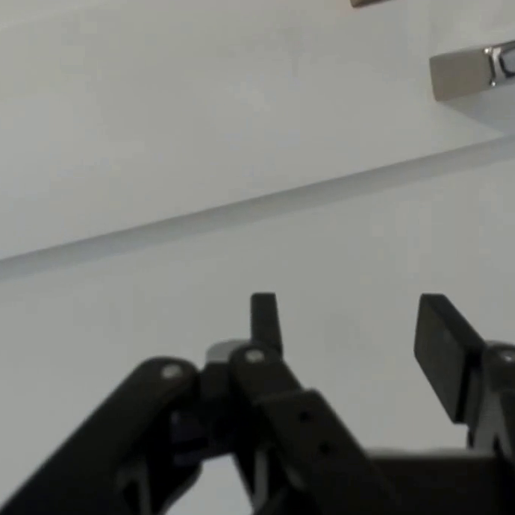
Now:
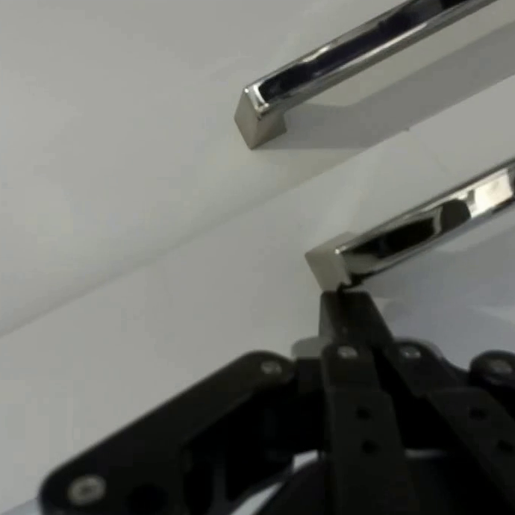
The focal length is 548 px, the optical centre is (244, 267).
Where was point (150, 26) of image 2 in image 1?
out of view
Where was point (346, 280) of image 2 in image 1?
moved
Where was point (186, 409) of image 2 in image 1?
on the gripper
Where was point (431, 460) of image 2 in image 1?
on the gripper
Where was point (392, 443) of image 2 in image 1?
on the gripper
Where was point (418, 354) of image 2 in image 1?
on the gripper
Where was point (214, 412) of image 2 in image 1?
on the gripper
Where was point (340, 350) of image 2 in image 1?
on the gripper
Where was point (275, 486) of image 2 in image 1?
on the gripper
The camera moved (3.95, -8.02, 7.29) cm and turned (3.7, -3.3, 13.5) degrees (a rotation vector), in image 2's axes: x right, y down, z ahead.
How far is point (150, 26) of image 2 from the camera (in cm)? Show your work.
In image 1: out of view, so can't triangulate
Estimated depth ≈ 22.3 cm
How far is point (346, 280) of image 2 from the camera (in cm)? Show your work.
In image 1: it moved, so can't triangulate
Estimated depth ≈ 15.9 cm
